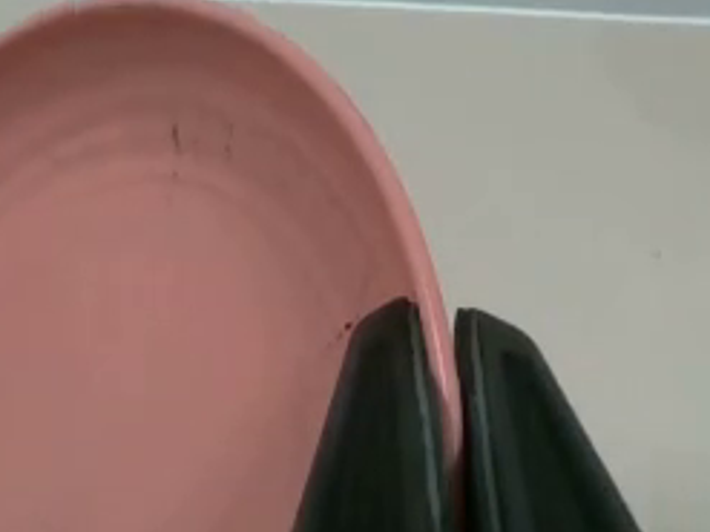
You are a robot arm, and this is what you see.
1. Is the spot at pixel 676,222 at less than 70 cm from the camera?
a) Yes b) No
a
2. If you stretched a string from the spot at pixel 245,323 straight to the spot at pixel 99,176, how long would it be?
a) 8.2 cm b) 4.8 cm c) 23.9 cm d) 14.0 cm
b
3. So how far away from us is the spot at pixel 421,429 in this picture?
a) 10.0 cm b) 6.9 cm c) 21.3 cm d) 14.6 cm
a
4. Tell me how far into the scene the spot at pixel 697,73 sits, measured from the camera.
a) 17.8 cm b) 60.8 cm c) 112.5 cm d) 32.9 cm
b
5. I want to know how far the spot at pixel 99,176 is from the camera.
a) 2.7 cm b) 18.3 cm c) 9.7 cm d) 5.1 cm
b
